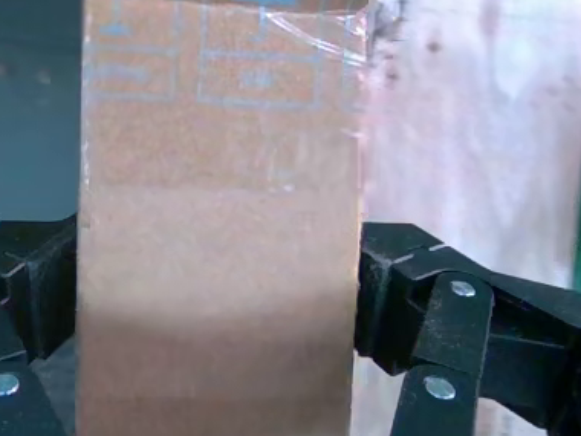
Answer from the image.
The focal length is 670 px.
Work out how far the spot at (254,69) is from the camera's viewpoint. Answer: 11.6 centimetres
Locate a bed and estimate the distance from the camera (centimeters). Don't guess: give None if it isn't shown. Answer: None
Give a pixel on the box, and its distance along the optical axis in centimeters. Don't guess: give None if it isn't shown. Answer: (223,149), 11.7 centimetres
